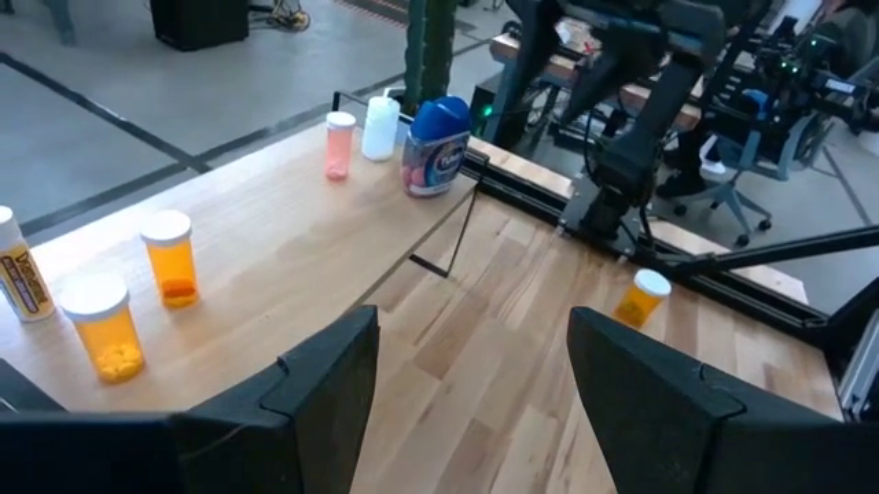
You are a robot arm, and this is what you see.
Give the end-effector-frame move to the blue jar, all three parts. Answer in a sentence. The end effector reaches the blue jar with its fingertips after moving 1 cm to the left, 1 cm up and 32 cm forward.
